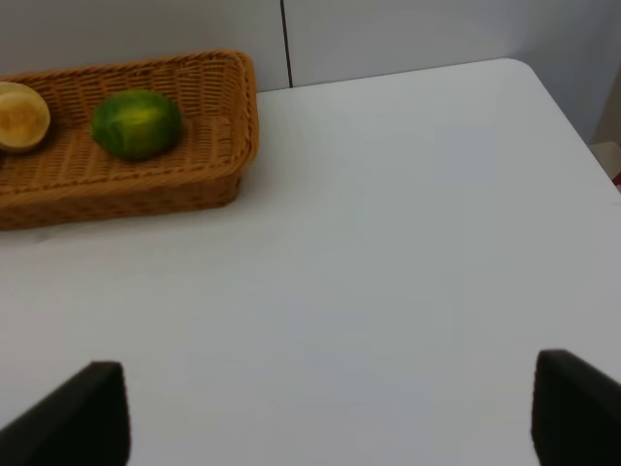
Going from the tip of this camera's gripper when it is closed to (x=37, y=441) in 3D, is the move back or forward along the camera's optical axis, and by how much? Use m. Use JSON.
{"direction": "back", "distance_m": 0.032}

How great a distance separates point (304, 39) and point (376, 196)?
0.694 ft

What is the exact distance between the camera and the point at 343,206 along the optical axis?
0.53m

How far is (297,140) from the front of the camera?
1.982ft

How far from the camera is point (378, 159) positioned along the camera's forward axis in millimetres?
575

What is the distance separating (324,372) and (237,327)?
7.7cm

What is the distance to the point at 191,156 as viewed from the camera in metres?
0.59

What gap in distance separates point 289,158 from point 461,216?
177 mm

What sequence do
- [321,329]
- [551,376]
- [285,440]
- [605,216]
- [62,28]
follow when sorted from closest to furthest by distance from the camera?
[551,376] → [285,440] → [321,329] → [605,216] → [62,28]

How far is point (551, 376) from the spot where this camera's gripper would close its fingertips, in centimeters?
4.3

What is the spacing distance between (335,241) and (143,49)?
30.6cm

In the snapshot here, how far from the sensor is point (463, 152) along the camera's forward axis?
0.57m

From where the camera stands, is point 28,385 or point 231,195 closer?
point 28,385

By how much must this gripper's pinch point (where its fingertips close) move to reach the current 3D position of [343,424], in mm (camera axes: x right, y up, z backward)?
(17, -95, -270)

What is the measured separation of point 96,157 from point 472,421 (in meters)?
0.43

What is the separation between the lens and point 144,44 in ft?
2.04

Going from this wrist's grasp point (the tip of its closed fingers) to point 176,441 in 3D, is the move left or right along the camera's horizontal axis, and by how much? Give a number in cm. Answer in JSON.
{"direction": "left", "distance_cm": 9.2}

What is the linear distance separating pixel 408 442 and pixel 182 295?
207mm

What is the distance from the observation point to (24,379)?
1.413ft

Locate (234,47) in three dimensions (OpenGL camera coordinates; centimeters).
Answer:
(-8.4, 20.0, -63.6)

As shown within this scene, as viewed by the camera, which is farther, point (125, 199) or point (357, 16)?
point (357, 16)

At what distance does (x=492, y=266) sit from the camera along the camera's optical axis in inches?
18.67

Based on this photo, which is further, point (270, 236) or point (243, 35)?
point (243, 35)

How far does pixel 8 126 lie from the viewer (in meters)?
0.55

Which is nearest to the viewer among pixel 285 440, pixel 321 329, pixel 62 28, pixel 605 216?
pixel 285 440

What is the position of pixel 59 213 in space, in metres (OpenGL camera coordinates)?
(-0.220, 0.018, -0.519)

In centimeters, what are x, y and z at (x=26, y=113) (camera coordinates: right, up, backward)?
(-26.9, 11.4, -56.2)
